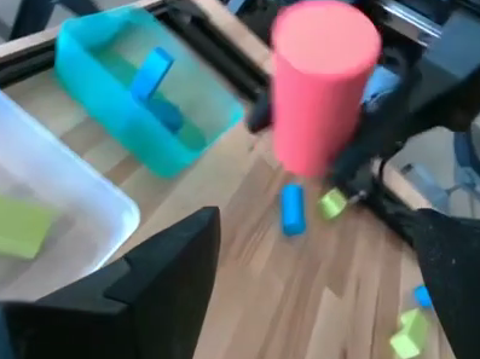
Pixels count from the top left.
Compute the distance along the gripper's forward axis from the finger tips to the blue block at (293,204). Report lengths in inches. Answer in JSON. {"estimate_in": 14.6}
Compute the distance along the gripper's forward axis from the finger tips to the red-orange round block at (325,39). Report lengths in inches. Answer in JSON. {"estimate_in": 1.3}
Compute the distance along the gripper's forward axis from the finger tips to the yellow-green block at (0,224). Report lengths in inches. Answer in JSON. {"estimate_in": 6.0}
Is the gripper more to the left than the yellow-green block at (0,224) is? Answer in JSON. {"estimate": false}
